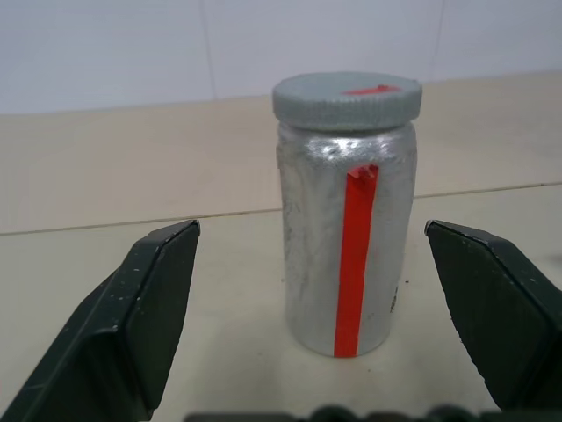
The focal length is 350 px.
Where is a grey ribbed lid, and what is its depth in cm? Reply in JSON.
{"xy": [338, 100], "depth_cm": 10.5}
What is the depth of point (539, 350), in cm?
6.1
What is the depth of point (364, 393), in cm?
13.6
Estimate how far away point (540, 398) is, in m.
0.062
